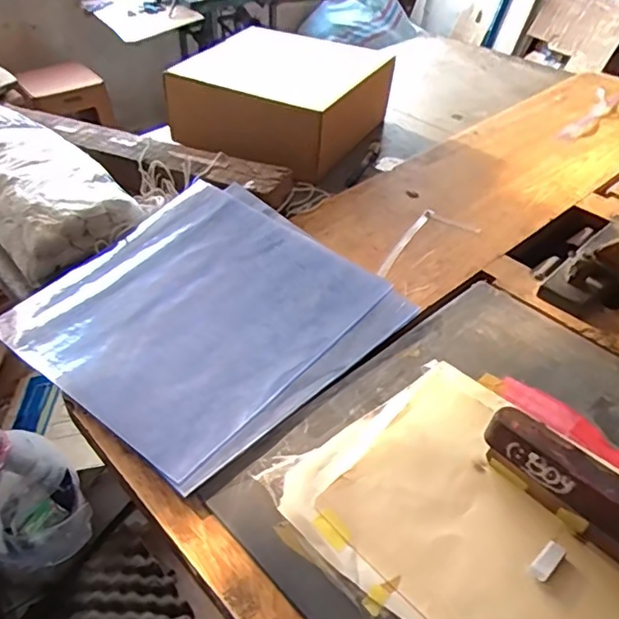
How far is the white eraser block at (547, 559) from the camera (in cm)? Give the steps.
Edge pixels: (560, 545), (534, 578)
Real size ≈ 2.9 cm
Size in the image = √((560 − 534)² + (578 − 545)²) = 42 px
Focal length ≈ 550 px
Depth = focal length × real size ÷ size in the image = 550 × 2.9 ÷ 42 = 38.0 cm
